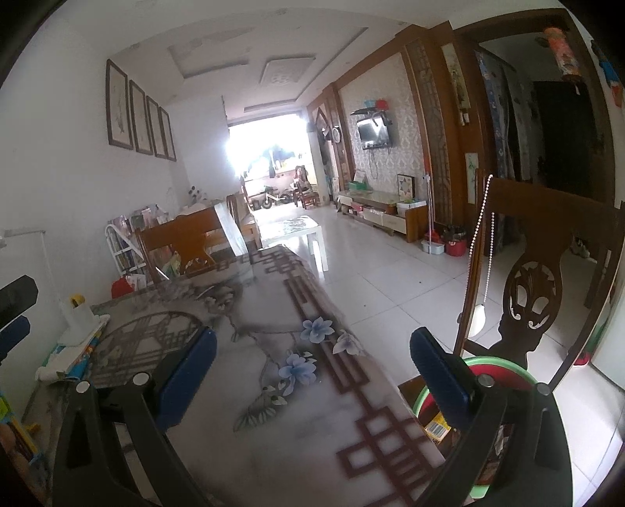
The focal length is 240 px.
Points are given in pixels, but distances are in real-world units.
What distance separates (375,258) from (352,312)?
2.878ft

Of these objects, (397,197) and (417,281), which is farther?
(397,197)

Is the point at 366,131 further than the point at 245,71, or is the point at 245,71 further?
the point at 366,131

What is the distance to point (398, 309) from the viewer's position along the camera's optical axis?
1575 millimetres

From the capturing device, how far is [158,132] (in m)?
2.031

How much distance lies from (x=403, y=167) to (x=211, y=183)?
283.8cm

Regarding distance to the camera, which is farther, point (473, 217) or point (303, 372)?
point (473, 217)

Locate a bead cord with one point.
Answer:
(491, 241)

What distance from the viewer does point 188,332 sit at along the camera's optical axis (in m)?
0.451

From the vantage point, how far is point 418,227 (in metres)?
2.486

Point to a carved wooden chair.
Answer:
(535, 281)

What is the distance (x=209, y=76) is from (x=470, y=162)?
3.177 m

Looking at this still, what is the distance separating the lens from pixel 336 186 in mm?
4816

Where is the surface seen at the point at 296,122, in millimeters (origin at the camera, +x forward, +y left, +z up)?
(4793, 376, 3199)

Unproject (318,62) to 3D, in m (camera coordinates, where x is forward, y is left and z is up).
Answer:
(2.555, -0.082, 2.893)

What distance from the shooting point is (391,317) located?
151.1 cm

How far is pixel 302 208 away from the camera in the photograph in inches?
200.33

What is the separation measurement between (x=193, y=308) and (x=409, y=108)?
114.56 inches

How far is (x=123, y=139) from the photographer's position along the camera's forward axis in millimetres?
1199
